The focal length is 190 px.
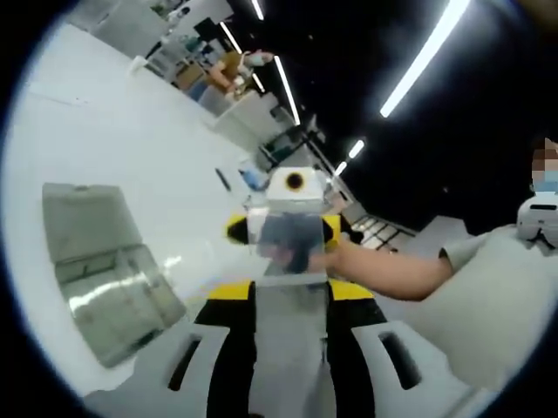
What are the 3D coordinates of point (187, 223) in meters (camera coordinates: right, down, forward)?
(-0.237, 0.047, 0.395)

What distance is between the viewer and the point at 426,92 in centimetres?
176.5

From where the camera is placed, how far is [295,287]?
96mm

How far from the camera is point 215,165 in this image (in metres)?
0.780

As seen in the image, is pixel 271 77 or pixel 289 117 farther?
pixel 289 117

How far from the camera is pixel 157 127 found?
0.479 m

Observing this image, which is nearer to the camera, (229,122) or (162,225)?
(162,225)

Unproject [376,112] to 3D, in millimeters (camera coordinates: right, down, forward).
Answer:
(1851, -1880, 3184)

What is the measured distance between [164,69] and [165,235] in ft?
9.288

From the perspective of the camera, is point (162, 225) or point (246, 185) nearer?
point (162, 225)

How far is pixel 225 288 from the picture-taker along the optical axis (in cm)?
9.1

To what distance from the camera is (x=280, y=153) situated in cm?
226.1

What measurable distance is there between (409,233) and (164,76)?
6.082 metres

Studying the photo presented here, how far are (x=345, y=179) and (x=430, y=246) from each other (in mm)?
4337

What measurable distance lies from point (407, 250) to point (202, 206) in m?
3.894

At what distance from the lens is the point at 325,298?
9.1cm

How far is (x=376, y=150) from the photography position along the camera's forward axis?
4.118 meters

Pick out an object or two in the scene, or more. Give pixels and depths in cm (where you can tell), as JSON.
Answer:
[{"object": "white counter", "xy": [131, 148], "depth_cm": 32.1}, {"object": "clear plastic divider", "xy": [292, 248]}]
